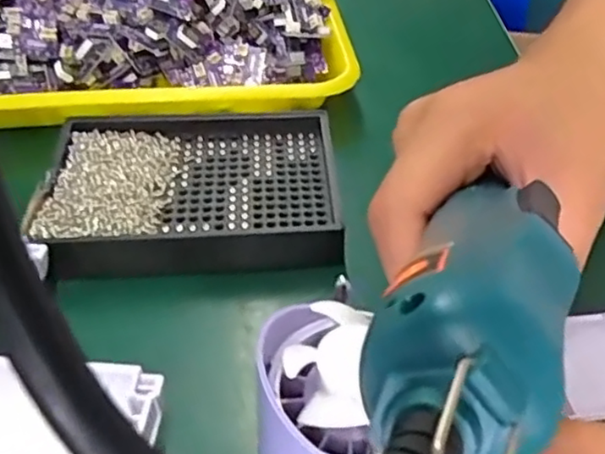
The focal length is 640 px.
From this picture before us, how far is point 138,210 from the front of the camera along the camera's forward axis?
0.304m

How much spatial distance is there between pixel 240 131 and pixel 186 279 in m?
0.090

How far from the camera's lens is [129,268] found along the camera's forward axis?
29.2 cm

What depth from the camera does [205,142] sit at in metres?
0.341

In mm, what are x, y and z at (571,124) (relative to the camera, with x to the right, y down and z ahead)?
(99, -38, 229)

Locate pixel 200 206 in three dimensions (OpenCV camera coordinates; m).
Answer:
(-0.048, -0.011, 0.310)

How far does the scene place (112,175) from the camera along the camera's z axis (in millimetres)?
317

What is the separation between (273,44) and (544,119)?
0.216 metres

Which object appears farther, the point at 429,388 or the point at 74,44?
the point at 74,44

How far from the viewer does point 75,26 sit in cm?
39.7

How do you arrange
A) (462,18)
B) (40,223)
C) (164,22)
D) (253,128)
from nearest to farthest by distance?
(40,223)
(253,128)
(164,22)
(462,18)

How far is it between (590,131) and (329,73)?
0.593ft

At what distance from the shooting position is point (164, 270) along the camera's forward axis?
29.5cm

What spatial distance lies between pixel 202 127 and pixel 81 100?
64 mm

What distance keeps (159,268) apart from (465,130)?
15.3 centimetres

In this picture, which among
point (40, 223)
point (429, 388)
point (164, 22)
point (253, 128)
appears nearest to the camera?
point (429, 388)

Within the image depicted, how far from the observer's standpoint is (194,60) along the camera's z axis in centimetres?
39.0

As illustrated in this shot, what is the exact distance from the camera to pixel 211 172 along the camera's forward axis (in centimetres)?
32.7

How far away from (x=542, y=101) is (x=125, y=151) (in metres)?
0.205

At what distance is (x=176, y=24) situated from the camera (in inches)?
15.16

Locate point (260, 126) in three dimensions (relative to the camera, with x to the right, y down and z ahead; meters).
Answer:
(-0.023, -0.055, 0.346)

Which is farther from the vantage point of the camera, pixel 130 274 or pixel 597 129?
pixel 130 274
